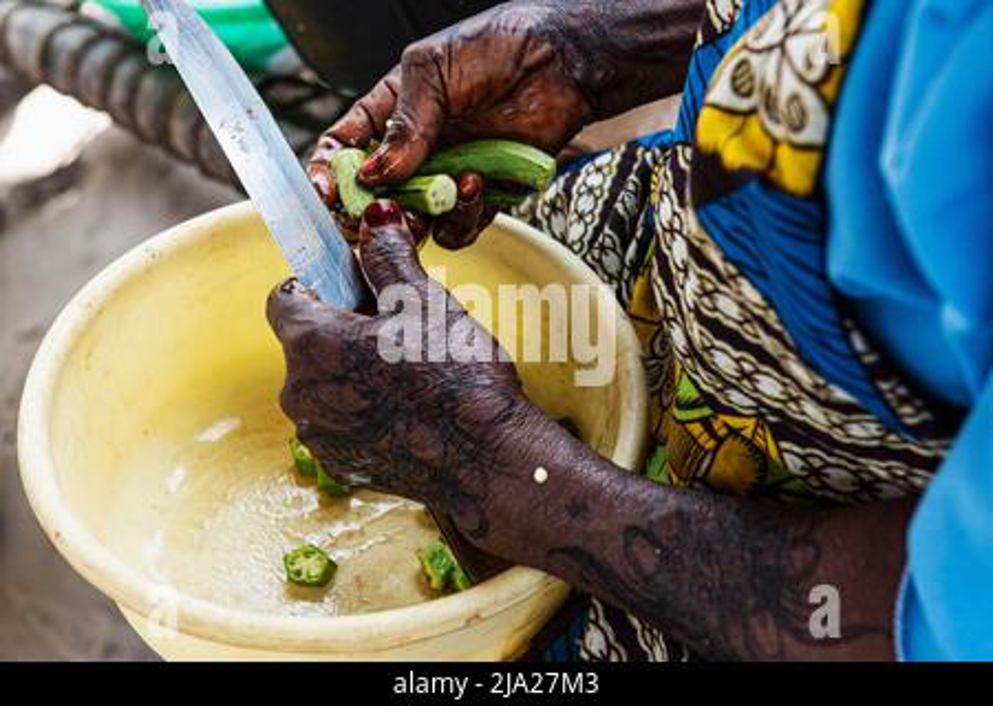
Q1. What distance separates the spot at pixel (168, 561) from the camera, in meters? Tell me briefly.
A1. 0.881 m or so.

Q2. The yellow plastic basin at (226, 384) is how far from the camera, in meters? Tell me briefly.
A2. Estimated at 0.957 m.

Q3. Could you figure out which of the spot at pixel (413, 5) and the green okra at (495, 162) is farther away? Answer in a sentence.
A3. The spot at pixel (413, 5) lies farther out.

